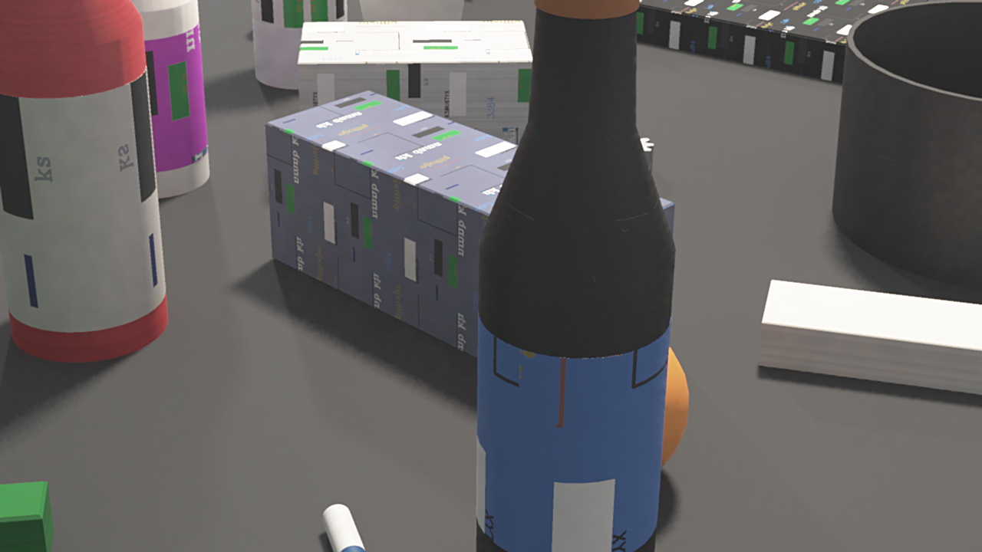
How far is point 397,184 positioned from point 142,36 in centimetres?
12.6

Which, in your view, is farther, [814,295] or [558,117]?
[814,295]

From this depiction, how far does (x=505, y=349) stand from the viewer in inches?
19.13

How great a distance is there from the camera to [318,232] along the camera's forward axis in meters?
0.765

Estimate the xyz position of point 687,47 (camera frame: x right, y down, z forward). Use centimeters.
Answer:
(13.3, -15.4, 109.5)

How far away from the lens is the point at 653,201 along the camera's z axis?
478 mm

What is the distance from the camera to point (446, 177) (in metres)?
0.710

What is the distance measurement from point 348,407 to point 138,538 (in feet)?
0.382

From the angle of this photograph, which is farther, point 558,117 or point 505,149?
point 505,149

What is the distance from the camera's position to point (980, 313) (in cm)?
70.8

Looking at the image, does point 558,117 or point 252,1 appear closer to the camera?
point 558,117

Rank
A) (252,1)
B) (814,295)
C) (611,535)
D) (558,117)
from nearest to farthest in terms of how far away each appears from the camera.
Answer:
(558,117) → (611,535) → (814,295) → (252,1)

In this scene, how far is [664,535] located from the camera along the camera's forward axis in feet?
1.949

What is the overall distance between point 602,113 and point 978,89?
504mm

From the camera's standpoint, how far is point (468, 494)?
61.6cm

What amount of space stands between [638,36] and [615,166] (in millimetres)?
664

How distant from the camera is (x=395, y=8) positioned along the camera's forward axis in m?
1.050

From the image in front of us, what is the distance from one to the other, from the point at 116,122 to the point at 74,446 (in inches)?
5.27

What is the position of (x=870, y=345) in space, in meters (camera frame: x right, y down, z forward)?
(0.162, 0.030, 0.691)

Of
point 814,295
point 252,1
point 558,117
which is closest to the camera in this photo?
point 558,117

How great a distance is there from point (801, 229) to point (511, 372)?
38.6cm

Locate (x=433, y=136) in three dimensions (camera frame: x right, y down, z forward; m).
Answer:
(-0.027, -0.065, 0.753)

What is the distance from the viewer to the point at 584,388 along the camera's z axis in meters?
0.482
